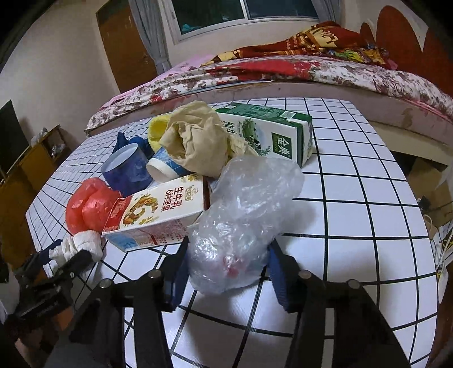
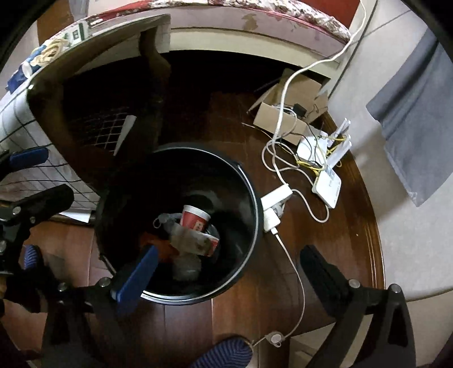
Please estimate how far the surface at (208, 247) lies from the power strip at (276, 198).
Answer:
21.5cm
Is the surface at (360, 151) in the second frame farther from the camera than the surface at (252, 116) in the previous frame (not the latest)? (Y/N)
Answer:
Y
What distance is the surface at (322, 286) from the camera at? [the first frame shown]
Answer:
6.3cm
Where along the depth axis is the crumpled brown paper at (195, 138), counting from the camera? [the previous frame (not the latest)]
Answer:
13.1cm
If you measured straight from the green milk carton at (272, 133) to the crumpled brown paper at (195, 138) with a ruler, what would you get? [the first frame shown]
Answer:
8.7cm
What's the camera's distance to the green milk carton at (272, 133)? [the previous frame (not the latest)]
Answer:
17.4cm
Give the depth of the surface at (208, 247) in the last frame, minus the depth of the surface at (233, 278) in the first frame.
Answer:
30.2cm
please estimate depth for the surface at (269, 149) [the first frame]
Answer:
19.2cm
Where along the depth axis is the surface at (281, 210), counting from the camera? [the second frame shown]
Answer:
47.7cm
